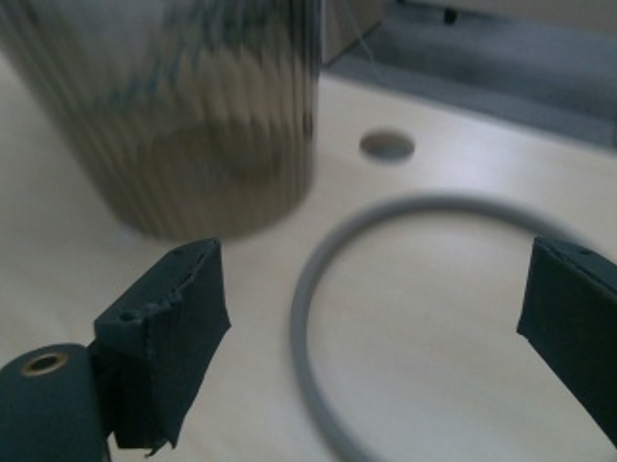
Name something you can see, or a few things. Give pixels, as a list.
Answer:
- ring (313, 289)

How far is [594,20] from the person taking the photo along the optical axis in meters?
1.202

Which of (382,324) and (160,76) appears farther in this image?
(382,324)

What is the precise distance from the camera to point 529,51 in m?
1.861

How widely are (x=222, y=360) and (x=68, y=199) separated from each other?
0.201 m

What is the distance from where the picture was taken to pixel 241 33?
0.668 feet

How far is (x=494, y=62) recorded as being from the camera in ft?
5.854

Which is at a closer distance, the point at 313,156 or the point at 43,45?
the point at 43,45

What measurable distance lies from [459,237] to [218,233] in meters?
0.170

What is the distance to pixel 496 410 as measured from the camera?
21.3cm

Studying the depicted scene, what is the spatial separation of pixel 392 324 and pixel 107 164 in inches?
7.66

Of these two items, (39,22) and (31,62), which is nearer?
(39,22)

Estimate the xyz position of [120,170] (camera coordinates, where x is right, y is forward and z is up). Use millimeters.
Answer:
(-110, 254, 36)

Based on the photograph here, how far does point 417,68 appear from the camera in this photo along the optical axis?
1.761 metres

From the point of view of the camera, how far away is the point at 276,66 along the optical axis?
0.746 ft

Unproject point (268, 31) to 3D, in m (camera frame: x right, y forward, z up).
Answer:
(-0.019, 0.211, 0.100)

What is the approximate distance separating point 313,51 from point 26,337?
0.803 ft

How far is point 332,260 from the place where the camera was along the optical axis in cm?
28.7
